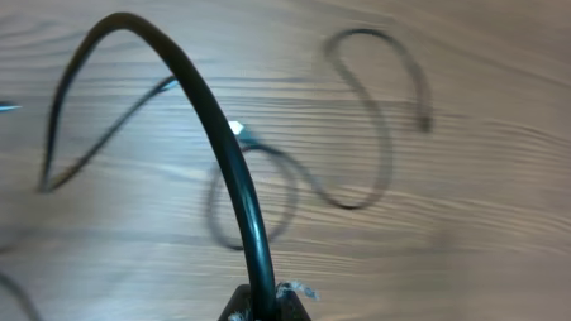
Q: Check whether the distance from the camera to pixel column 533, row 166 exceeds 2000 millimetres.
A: no
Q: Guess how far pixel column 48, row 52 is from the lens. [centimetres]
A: Pixel column 48, row 52 sits about 37.6 centimetres away.
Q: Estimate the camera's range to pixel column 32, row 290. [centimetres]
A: It's 37.7 centimetres away.
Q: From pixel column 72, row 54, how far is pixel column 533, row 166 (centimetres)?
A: roughly 66.1 centimetres
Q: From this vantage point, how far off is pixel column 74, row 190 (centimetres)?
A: Estimated at 38.9 centimetres.
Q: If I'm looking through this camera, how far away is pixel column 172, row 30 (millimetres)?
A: 425 millimetres from the camera.
